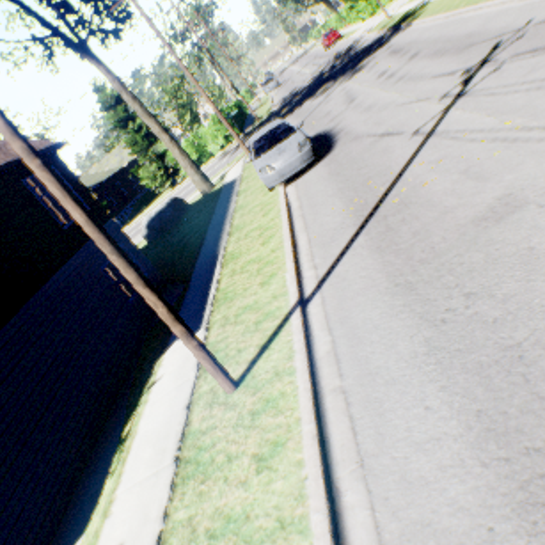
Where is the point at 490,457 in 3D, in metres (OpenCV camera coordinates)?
(1.65, 1.42, 4.54)

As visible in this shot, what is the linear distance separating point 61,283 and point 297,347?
10394 mm

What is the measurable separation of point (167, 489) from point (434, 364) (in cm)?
357

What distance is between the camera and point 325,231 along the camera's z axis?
11784 millimetres

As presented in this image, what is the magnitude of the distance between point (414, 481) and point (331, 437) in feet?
4.31

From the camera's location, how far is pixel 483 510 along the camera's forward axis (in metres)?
4.19

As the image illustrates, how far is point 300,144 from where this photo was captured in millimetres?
17511

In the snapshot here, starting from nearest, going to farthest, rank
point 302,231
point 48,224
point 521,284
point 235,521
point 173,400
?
point 235,521
point 521,284
point 173,400
point 302,231
point 48,224

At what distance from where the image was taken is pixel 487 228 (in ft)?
24.9

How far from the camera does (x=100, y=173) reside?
6233 centimetres

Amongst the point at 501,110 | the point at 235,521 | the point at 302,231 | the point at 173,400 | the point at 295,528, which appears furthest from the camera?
the point at 302,231

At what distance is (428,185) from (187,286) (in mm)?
7344

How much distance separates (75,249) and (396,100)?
436 inches

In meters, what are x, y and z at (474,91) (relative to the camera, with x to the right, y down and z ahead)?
(4.33, -3.94, 13.05)

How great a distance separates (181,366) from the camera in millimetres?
10299

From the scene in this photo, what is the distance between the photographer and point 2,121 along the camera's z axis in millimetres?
6700

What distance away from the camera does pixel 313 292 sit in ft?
31.4

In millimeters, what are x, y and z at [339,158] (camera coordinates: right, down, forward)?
(1811, -3187, 16387)

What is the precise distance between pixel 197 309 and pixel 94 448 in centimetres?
415

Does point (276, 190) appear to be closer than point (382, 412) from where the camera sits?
No

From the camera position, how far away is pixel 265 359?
8.26 meters

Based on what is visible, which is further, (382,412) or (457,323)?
(457,323)

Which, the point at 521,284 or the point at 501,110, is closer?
the point at 521,284
